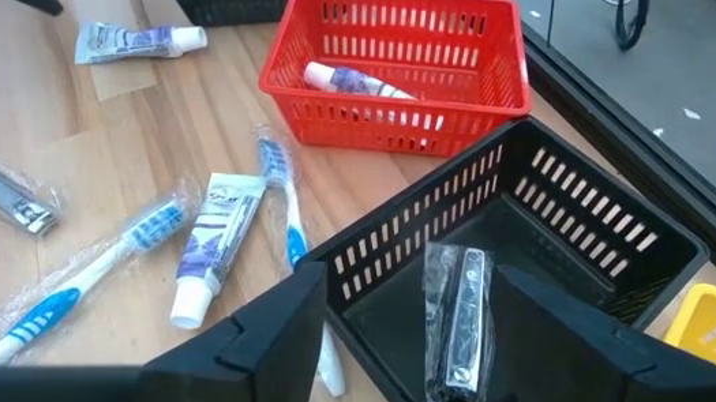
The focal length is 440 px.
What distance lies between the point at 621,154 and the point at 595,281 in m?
0.09

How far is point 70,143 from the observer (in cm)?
30.0

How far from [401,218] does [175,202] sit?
134 mm

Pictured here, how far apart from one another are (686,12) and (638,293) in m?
2.09

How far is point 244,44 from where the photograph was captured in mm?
358

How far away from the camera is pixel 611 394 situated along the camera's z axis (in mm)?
60

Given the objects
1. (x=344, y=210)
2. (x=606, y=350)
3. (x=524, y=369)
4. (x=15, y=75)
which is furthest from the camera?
(x=15, y=75)

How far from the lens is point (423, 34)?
0.32 metres

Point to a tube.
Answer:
[358,85]

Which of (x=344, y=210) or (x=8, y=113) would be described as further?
(x=8, y=113)

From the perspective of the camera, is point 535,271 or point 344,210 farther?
point 344,210

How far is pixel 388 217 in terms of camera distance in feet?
0.67

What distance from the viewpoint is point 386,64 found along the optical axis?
0.34m

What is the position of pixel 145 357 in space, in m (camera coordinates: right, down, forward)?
(-0.104, 0.077, 0.221)

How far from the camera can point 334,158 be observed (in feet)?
0.95

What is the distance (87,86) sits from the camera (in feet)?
1.09

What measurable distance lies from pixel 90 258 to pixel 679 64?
1911mm

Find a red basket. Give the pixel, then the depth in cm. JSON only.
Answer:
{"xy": [393, 32], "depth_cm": 32.3}

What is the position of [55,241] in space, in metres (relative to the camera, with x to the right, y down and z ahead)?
(-0.173, 0.023, 0.258)
